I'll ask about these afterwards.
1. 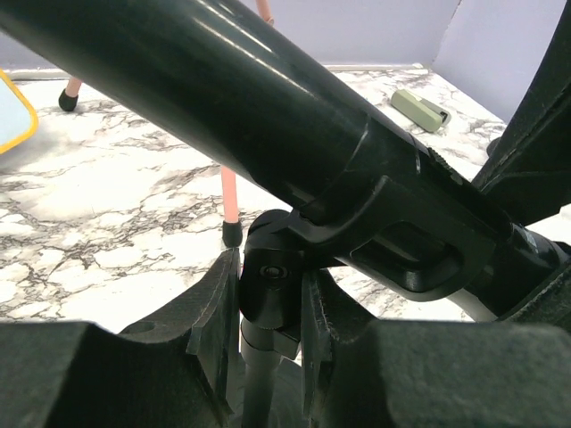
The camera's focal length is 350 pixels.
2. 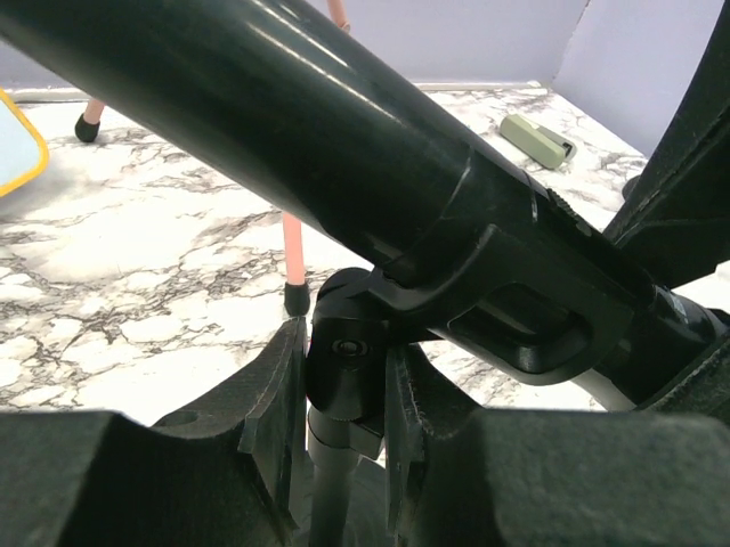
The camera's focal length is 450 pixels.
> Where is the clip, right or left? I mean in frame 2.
Right
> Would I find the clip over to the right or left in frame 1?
Right
